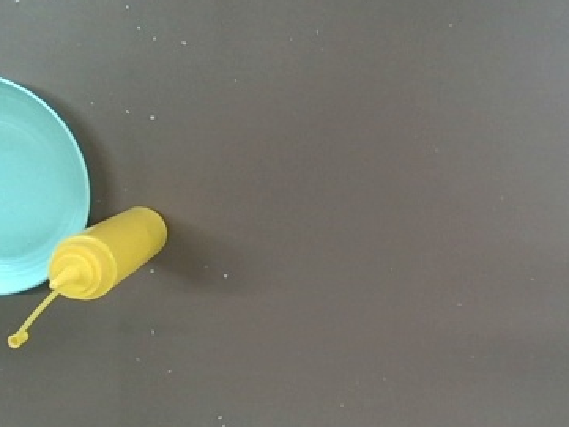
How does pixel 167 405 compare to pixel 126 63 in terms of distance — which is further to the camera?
pixel 167 405

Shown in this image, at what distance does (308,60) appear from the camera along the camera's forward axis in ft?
1.75

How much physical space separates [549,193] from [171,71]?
0.35 meters

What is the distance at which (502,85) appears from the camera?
51.9cm

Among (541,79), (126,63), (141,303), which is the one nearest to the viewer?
(541,79)

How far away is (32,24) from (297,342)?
371mm

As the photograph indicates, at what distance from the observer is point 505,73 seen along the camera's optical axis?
517 millimetres

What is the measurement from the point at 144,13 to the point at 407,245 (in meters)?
0.31

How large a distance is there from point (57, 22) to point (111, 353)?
1.013 ft

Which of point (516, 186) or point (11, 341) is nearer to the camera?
point (11, 341)

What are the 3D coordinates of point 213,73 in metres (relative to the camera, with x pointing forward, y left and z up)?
(0.543, 0.061, 0.122)

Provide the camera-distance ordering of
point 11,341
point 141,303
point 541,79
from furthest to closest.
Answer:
point 141,303, point 541,79, point 11,341

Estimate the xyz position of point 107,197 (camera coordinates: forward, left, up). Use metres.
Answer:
(0.573, 0.161, 0.014)

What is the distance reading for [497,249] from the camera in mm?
544

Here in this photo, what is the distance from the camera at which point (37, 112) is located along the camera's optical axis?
0.55 meters

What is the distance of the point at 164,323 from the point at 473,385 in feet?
0.99

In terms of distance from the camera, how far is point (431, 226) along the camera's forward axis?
546 millimetres

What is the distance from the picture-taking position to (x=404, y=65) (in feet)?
1.72

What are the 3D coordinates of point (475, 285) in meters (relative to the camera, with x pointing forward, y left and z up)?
(0.551, -0.177, -0.067)

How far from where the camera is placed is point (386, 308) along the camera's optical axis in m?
0.56

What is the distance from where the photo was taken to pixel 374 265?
0.56 metres

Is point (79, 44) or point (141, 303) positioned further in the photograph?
point (141, 303)

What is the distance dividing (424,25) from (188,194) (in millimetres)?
256
